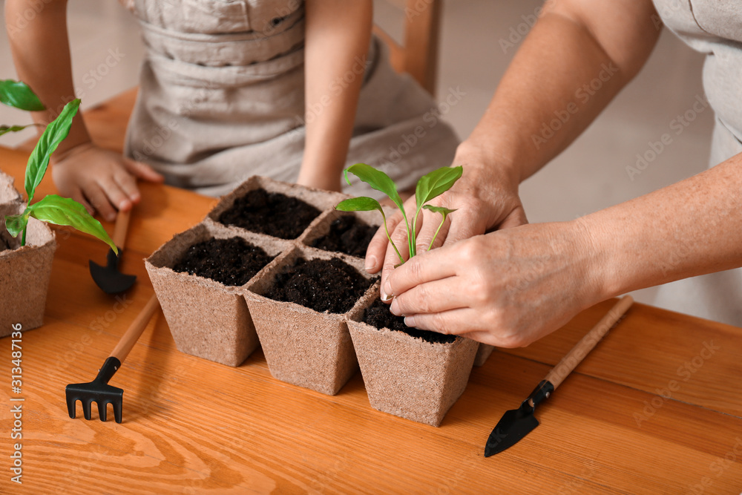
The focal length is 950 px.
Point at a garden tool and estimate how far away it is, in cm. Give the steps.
Location: (548, 384)
Edges: (484, 456), (630, 297)
Span in the image = √((630 − 484)² + (456 − 297)²) = 216 px
Physical span ≈ 15.4 cm
Distance = focal length × physical span / span in the image = 950 × 15.4 / 216 = 67.7 cm
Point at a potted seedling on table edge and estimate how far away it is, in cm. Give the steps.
Location: (398, 346)
Edges: (382, 172), (415, 419)
Span in the image = √((415 − 382)² + (419 − 172)²) = 249 px
Physical span ≈ 17.1 cm
Distance = focal length × physical span / span in the image = 950 × 17.1 / 249 = 65.2 cm
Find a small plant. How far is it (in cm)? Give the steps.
Location: (389, 188)
Edges: (340, 202), (453, 211)
Span in the image = √((453 − 340)² + (211 − 202)²) = 113 px
Physical span ≈ 7.8 cm
Distance = focal length × physical span / span in the image = 950 × 7.8 / 113 = 65.6 cm
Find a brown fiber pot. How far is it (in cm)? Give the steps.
Location: (303, 331)
Edges: (274, 260), (329, 393)
Span in the image = √((329 − 274)² + (393 − 260)²) = 144 px
Physical span ≈ 10.2 cm
Distance = focal length × physical span / span in the image = 950 × 10.2 / 144 = 67.3 cm
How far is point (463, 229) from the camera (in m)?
0.727
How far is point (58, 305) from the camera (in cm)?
76.8
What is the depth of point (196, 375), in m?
0.705
